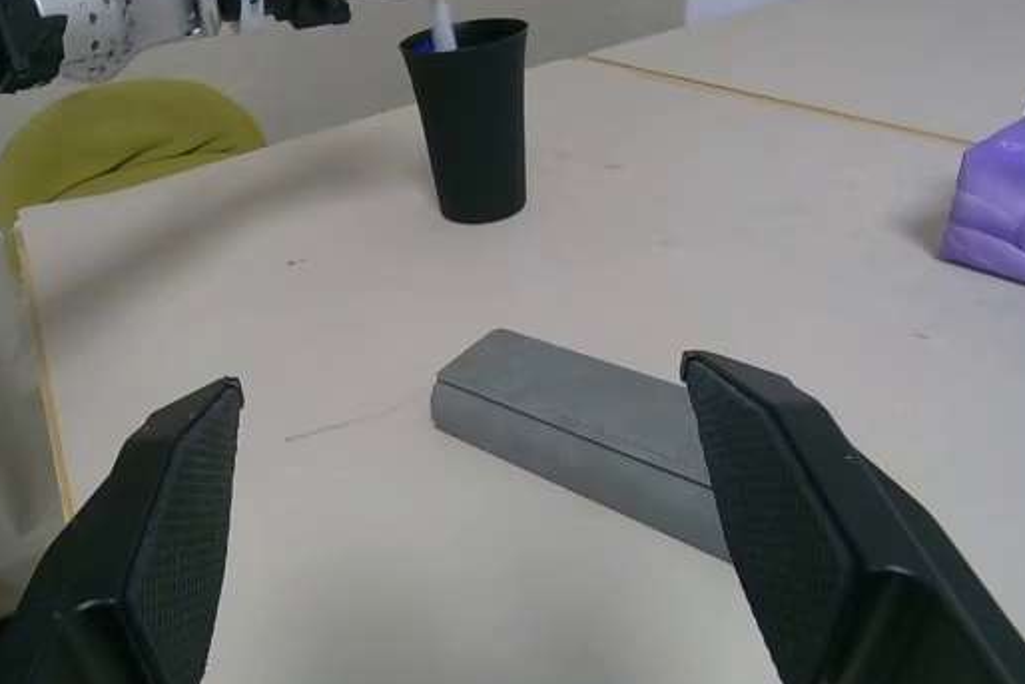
Imagine someone sliding the purple tissue box located at (1000, 216) over to the black cup located at (467, 86). Right or left, in the image? -> left
If the gripper fingers can only open to 4 cm, is the black cup located at (467, 86) narrow enough to fit between them? True or false? -> false
